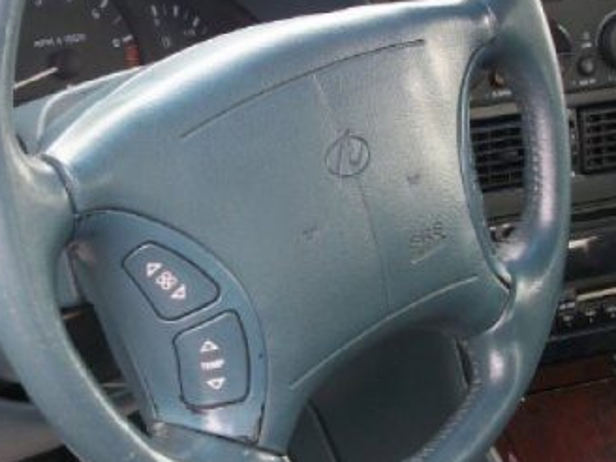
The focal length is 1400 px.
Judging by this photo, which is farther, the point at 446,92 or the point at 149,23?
the point at 149,23

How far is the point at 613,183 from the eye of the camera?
171cm

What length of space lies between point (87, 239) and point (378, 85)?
0.85 feet

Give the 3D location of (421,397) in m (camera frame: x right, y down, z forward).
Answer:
(0.13, 0.18, 1.57)

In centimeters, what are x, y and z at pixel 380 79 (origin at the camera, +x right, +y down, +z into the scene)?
(5, -11, 106)

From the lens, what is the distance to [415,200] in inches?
41.8

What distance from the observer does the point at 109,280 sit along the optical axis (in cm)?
94

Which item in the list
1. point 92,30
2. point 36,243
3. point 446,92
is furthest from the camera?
point 92,30

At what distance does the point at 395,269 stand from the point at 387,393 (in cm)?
56

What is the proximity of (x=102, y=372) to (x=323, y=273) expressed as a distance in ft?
1.74

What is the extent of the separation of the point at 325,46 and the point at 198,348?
24cm

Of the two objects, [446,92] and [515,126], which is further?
[515,126]

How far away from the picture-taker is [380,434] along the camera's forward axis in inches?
63.8

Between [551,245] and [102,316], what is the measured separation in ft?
1.33

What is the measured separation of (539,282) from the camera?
117cm

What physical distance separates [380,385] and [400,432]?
6cm

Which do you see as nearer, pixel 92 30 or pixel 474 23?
pixel 474 23

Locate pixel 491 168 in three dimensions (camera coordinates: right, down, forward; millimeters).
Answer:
(206, -71, 1610)

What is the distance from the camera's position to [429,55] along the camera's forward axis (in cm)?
110

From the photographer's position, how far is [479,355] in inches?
44.7

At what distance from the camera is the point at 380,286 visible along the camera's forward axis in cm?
104

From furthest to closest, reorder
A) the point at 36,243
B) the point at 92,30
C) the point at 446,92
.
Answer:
the point at 92,30 → the point at 446,92 → the point at 36,243

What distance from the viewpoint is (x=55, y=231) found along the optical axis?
88cm
